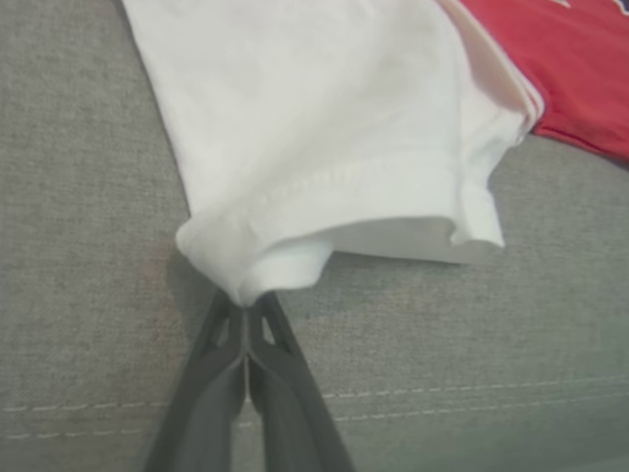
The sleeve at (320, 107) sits 5 inches from the camera.
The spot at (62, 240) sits 4 inches from the camera.
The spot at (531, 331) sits 6 inches from the camera.
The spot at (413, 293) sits 5 inches from the camera.
